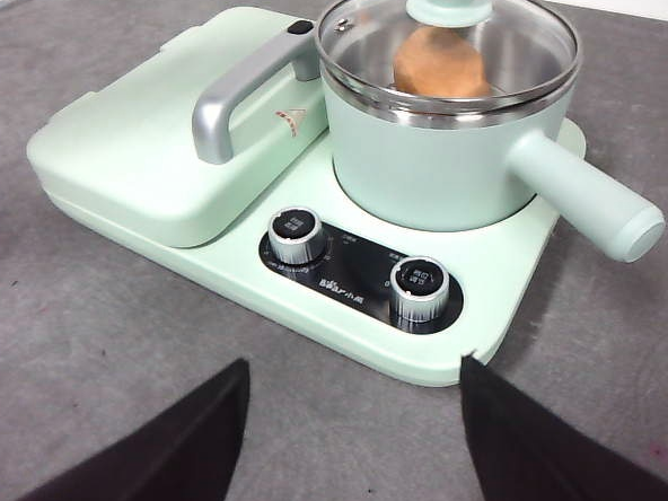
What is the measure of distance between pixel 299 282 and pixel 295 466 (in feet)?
0.343

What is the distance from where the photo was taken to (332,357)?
33.3 centimetres

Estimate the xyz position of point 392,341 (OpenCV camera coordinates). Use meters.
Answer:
(0.032, 0.050, 0.277)

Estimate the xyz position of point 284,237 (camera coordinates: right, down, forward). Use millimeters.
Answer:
(-30, -8, 308)

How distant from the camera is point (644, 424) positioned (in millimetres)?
288

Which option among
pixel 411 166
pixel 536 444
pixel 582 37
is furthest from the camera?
pixel 582 37

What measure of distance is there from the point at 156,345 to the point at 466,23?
0.915ft

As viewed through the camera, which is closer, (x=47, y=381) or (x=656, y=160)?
(x=47, y=381)

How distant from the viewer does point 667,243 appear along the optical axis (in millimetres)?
372

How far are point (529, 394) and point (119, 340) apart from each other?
27.1 cm

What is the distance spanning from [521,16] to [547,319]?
0.199m

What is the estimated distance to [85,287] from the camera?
15.21 inches

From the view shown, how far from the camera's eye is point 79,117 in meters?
0.379

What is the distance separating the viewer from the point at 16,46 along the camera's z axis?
64.3cm

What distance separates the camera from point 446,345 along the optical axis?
0.893ft

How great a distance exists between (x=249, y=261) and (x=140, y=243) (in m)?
0.084

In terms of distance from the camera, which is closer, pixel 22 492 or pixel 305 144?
pixel 22 492

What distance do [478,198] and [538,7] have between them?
133 millimetres

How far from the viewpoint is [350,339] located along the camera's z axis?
0.284m

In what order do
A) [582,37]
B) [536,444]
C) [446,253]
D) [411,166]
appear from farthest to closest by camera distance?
[582,37] → [446,253] → [411,166] → [536,444]

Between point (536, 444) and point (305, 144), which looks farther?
point (305, 144)

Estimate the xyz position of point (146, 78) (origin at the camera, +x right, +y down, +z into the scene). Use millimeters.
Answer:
(-148, -136, 409)

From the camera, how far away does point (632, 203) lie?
0.237 metres
